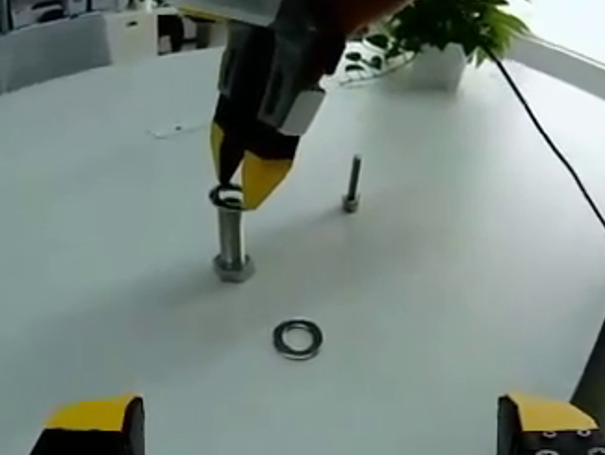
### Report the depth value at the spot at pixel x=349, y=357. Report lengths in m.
0.255

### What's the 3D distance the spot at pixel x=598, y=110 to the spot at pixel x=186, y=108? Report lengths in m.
1.475

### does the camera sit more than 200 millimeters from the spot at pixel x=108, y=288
yes

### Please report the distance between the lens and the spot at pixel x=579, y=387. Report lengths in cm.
23.8

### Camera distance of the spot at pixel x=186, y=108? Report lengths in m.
0.635

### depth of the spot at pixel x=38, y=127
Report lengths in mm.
564

